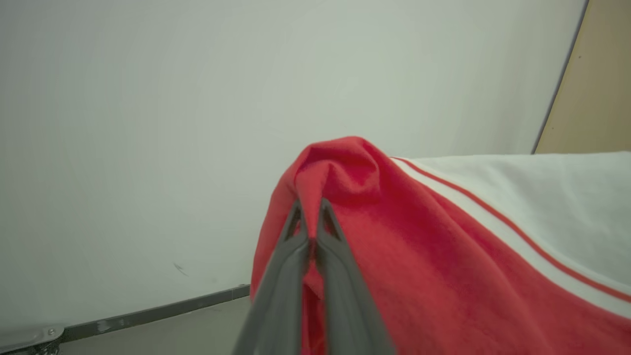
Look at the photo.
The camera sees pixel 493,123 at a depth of 123.6 cm.
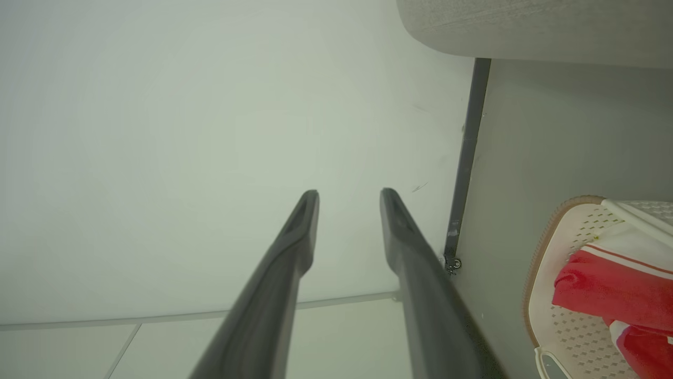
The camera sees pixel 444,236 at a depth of 96.7 cm.
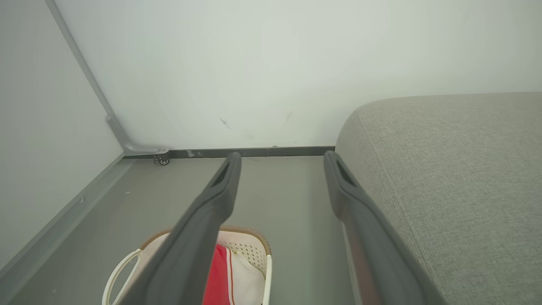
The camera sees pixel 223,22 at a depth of 63.1 cm.
